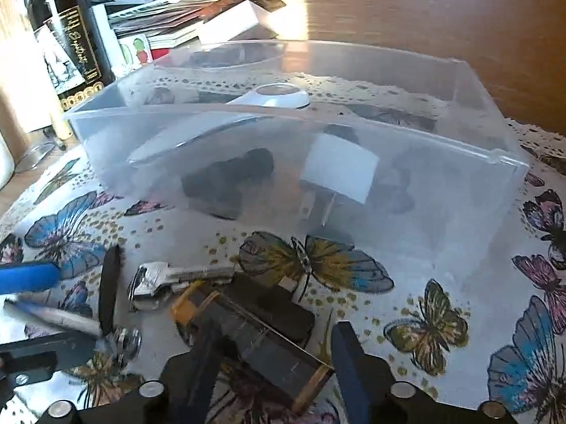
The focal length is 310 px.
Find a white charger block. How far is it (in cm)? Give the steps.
Position in the image: (340, 166)
Edges: (309, 154), (372, 179)
Size in pixels = √((372 - 309)² + (179 - 154)²) = 68 px
Actual size ≈ 2.9 cm
Distance = focal length × actual size / size in pixels = 310 × 2.9 / 68 = 13.2 cm
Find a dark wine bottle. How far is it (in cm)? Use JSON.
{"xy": [77, 65], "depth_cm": 23.4}
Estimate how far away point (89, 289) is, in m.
0.156
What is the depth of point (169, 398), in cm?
7.4
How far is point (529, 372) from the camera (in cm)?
10.3
